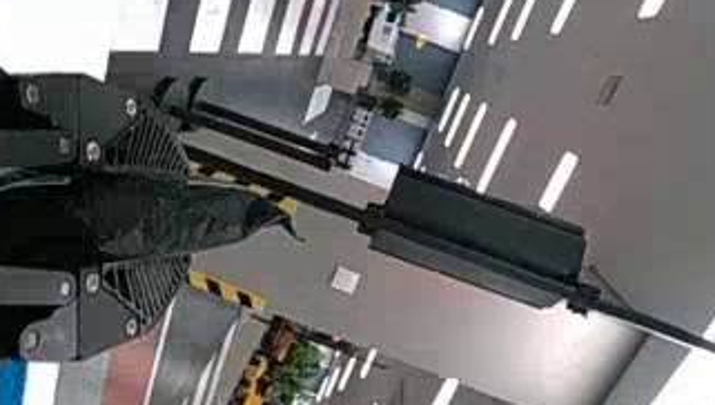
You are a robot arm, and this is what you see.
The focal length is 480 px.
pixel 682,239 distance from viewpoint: 8.2 ft
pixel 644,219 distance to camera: 9.4 ft
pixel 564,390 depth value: 8.2 ft
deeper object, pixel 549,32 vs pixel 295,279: pixel 549,32
